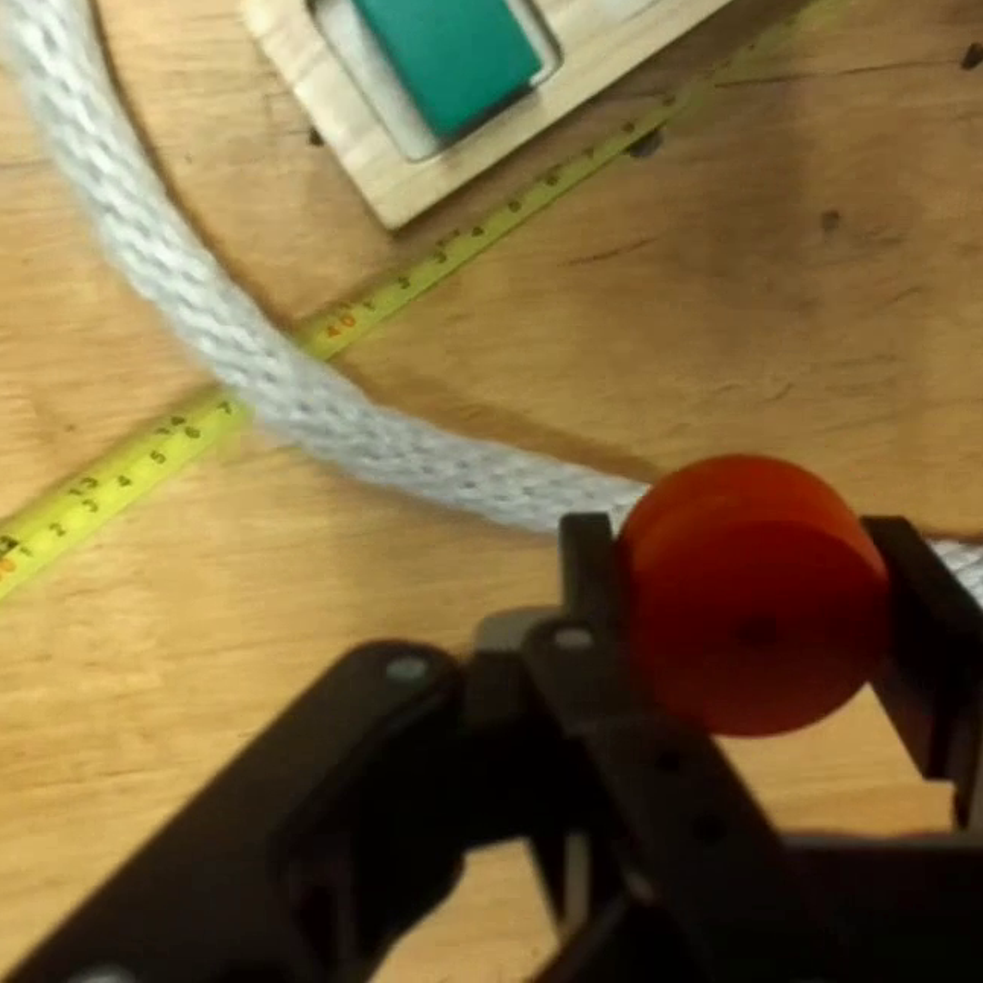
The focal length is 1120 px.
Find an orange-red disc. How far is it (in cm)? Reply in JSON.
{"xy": [758, 592], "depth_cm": 15.3}
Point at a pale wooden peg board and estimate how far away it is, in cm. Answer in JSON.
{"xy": [603, 44], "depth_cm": 22.7}
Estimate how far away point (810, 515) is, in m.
0.151
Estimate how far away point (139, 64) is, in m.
0.228
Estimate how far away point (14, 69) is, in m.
0.214
